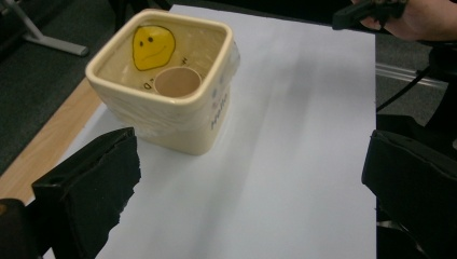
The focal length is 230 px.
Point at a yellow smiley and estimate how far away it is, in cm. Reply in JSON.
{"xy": [154, 43], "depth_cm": 37.4}
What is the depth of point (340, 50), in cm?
50.6
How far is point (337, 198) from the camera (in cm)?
34.3
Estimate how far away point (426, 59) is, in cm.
127.6
